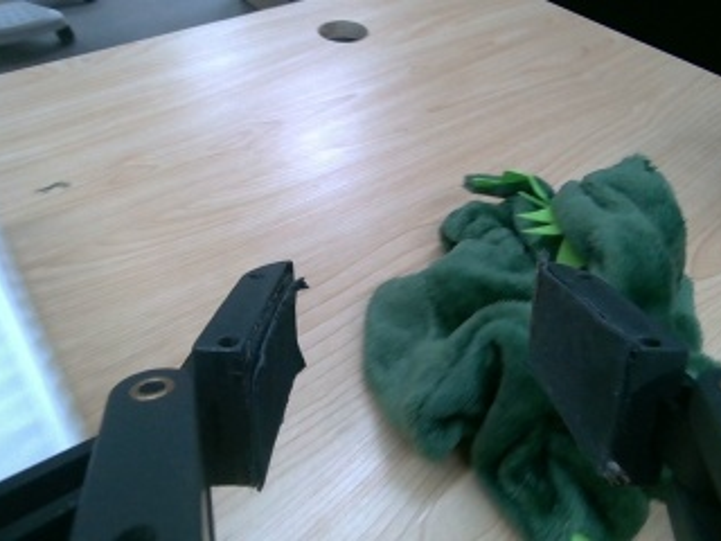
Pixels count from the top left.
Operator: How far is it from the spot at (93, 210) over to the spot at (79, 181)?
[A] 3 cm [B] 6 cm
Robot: A
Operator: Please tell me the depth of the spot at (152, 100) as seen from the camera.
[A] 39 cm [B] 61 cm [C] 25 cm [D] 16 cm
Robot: A
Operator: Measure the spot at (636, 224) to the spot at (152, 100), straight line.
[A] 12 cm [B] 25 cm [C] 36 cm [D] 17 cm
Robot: C
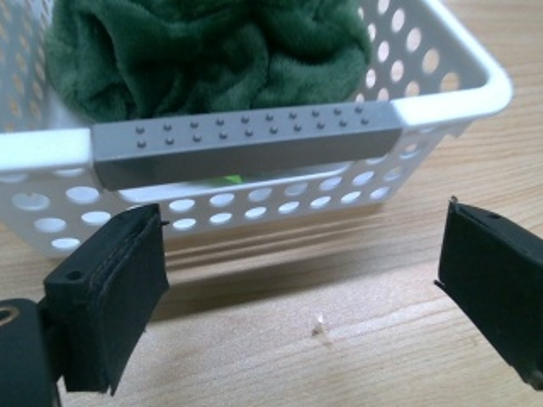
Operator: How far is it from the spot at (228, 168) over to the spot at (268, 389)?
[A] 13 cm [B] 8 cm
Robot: B
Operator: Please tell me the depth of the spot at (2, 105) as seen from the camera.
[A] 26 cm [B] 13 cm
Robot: B
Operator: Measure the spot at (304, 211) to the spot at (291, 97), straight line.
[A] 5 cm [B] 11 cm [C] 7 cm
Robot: A
